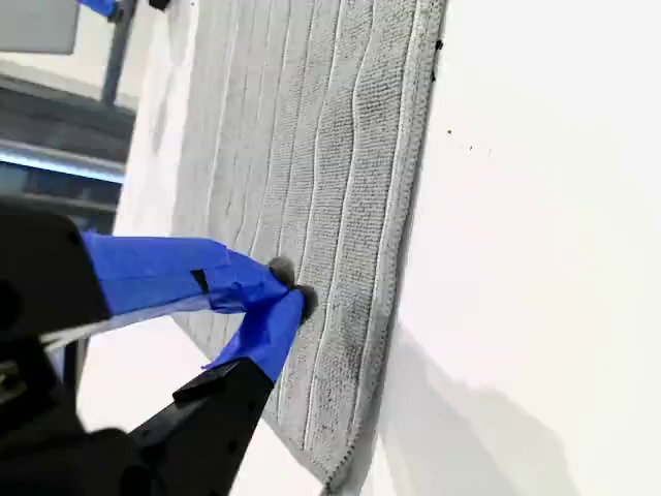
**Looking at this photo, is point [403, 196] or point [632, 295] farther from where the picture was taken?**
point [403, 196]

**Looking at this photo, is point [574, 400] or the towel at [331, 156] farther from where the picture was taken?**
towel at [331, 156]

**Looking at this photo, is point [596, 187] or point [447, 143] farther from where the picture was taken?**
point [447, 143]

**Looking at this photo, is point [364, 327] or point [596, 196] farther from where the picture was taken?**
point [364, 327]

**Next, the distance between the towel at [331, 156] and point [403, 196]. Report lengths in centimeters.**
4.5

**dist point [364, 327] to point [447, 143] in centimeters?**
6.1

